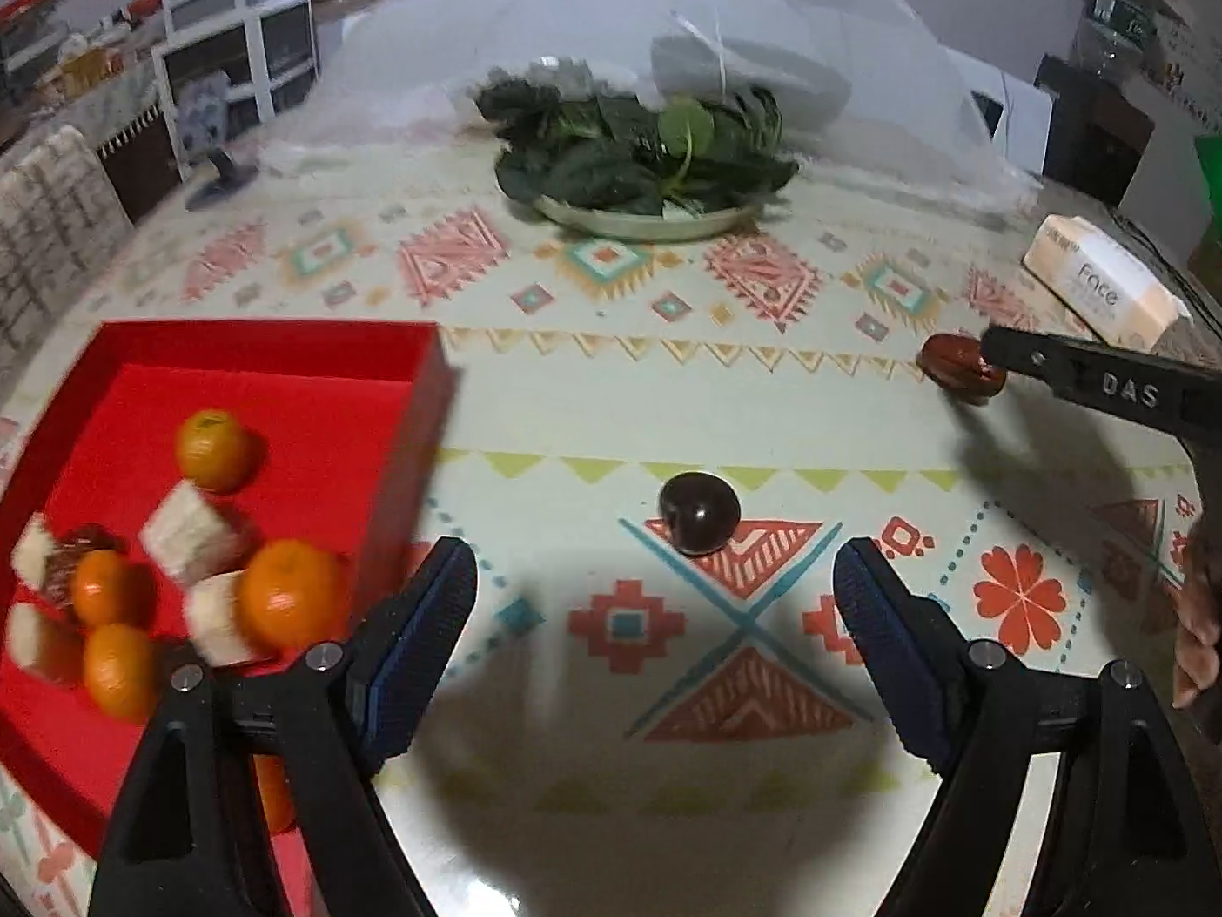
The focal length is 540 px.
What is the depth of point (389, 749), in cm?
6.2
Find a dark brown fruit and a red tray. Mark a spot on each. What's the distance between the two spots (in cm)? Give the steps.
Dark brown fruit: at (699, 509), depth ≈ 17.0 cm
Red tray: at (345, 402), depth ≈ 20.4 cm
Offset across the image ≈ 15.2 cm
Depth offset = 20.4 - 17.0 = 3.4 cm
Straight-line distance = sqrt(offset across the image^2 + depth offset^2) = sqrt(15.2^2 + 3.4^2) = 15.6 cm
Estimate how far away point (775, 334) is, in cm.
26.6
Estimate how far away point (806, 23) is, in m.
0.396
